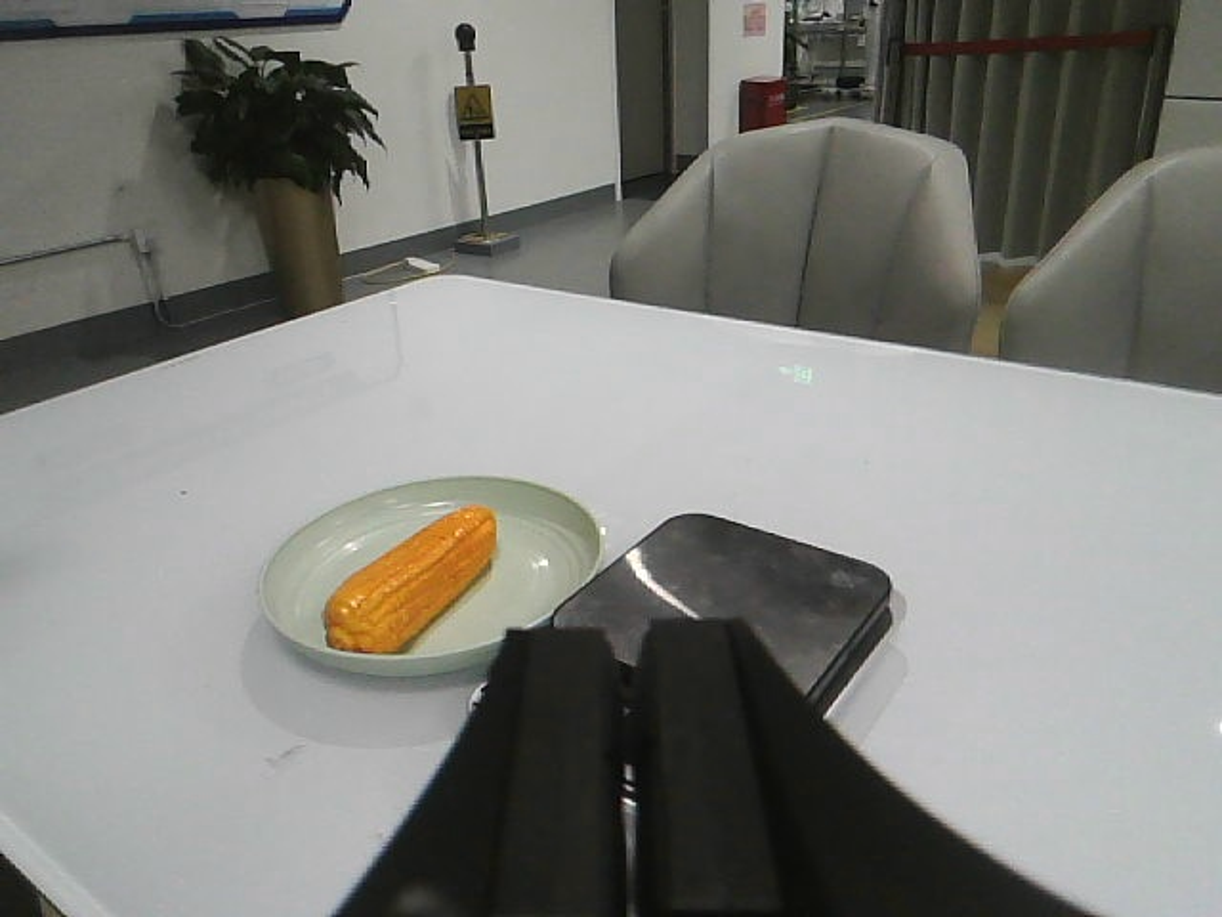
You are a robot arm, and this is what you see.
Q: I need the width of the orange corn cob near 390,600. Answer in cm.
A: 4.4 centimeters.
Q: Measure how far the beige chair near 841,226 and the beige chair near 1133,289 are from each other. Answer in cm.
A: 34.6 centimeters.
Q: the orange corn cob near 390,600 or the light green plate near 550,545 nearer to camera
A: The orange corn cob.
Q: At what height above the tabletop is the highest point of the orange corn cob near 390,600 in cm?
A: 4.8 centimeters.
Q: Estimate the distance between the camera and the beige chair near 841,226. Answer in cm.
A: 121.5 centimeters.
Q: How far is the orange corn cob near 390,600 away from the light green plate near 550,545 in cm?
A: 12.9 centimeters.
